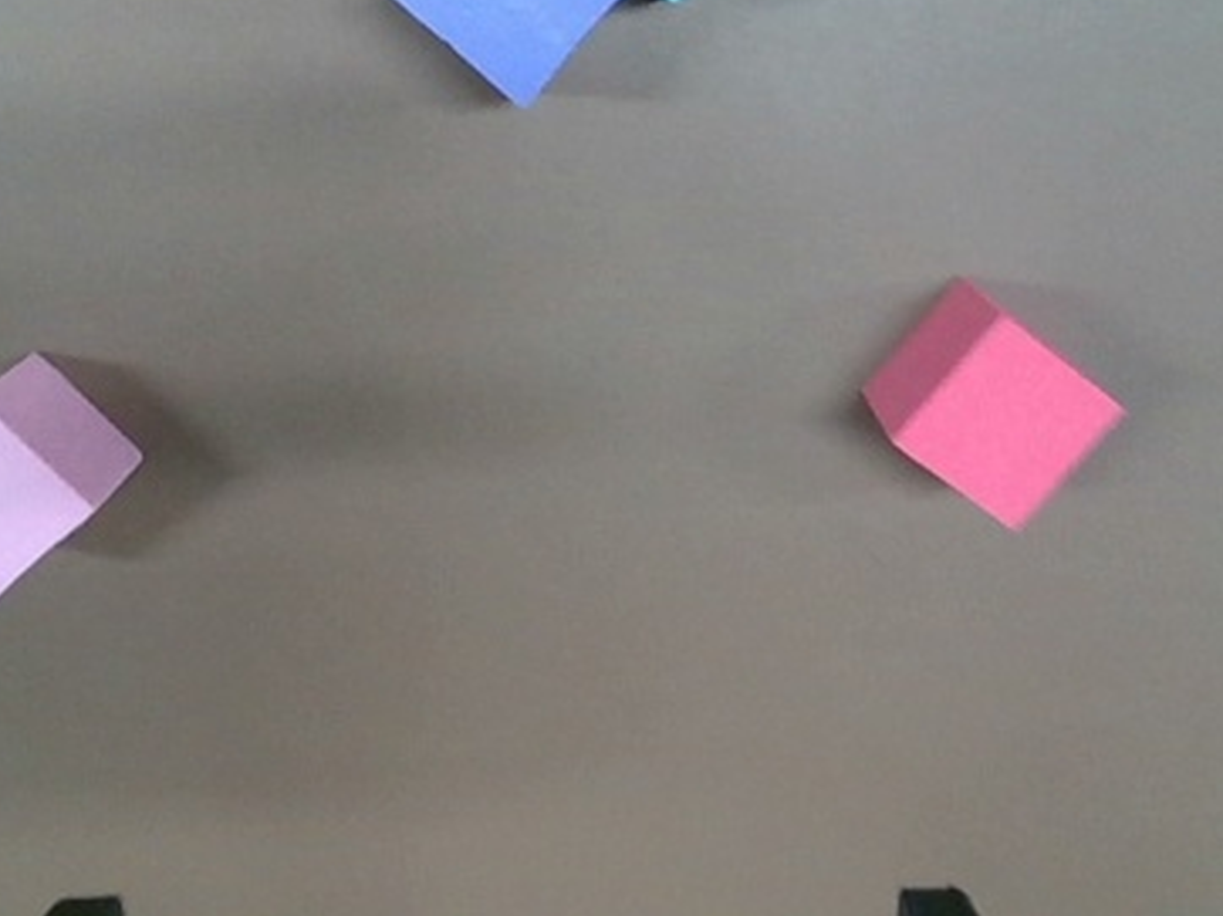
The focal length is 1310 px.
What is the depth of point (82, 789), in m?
0.59
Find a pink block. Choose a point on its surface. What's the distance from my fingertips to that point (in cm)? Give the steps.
Where the fingertips would meet: at (516, 914), depth ≈ 16.4 cm
Pink block: at (974, 397), depth ≈ 46.6 cm
Forward = object depth - fingertip depth = 46.6 - 16.4 = 30.2 cm
Right of the fingertips ≈ 14.3 cm
Down from the fingertips ≈ -7.4 cm
Total distance = sqrt(forward^2 + right^2 + down^2) = sqrt(30.2^2 + 14.3^2 + (-7.4)^2) = 34.2 cm
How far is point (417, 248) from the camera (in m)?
0.51
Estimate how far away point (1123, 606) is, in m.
0.56
